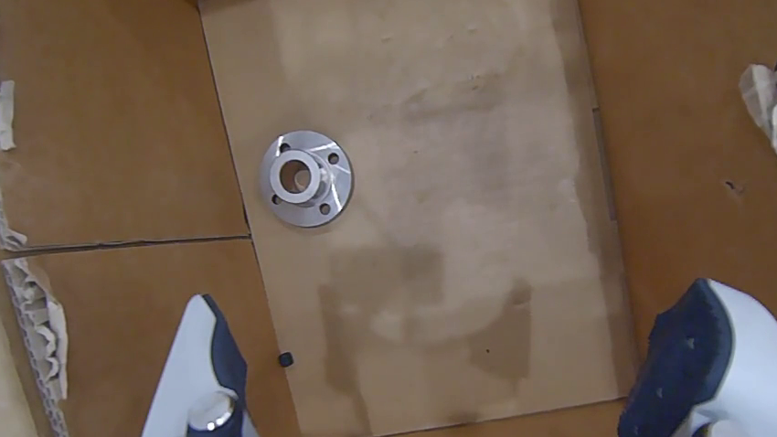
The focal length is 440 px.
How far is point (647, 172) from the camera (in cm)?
20.1
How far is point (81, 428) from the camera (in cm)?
13.9
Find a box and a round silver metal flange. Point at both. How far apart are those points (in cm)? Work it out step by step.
Box: at (588, 92), depth ≈ 24.5 cm
Round silver metal flange: at (307, 176), depth ≈ 26.0 cm
Offset in the image plane ≈ 17.0 cm
Depth offset = 26.0 − 24.5 = 1.5 cm
Distance = √(offset in the image plane² + depth offset²) = √(17.0² + 1.5²) = 17.1 cm
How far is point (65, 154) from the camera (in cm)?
15.1
